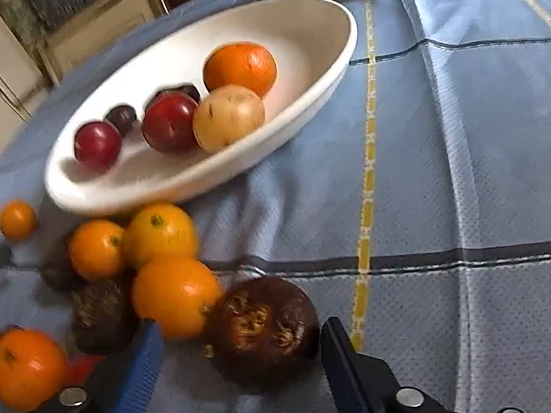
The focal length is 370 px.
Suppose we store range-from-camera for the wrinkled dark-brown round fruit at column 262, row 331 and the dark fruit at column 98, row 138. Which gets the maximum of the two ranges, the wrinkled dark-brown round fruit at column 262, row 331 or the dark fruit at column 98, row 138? the dark fruit
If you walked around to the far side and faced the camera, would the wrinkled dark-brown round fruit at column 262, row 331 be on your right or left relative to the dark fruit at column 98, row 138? left
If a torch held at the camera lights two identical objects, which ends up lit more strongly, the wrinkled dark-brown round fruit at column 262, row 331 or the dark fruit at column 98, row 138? the wrinkled dark-brown round fruit
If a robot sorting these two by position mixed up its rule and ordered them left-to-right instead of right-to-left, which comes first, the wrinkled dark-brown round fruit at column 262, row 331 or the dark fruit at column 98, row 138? the dark fruit
